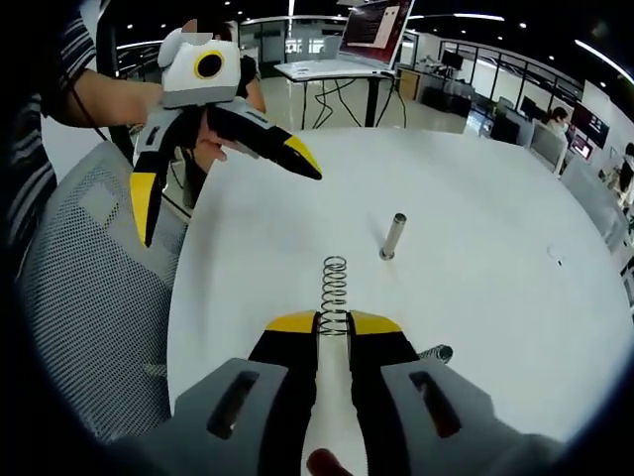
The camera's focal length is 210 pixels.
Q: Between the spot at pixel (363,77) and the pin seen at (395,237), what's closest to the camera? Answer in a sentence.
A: Of the spot at pixel (363,77) and the pin seen at (395,237), the one in front from the camera's view is the pin seen at (395,237).
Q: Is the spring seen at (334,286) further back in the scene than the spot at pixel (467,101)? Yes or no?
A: No
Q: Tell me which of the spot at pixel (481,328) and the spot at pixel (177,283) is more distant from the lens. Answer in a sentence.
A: In this photo, of the spot at pixel (481,328) and the spot at pixel (177,283), the more distant one is the spot at pixel (177,283).
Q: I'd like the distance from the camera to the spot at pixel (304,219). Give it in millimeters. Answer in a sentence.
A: The spot at pixel (304,219) lies at roughly 272mm from the camera.
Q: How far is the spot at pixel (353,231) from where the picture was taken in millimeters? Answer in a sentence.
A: As far as I can tell, the spot at pixel (353,231) is 261mm from the camera.
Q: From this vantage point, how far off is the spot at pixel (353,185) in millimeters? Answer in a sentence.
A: In this image, the depth of the spot at pixel (353,185) is roughly 333mm.
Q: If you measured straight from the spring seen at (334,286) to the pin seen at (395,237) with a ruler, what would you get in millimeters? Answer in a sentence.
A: The spring seen at (334,286) and the pin seen at (395,237) sit about 82mm from each other.
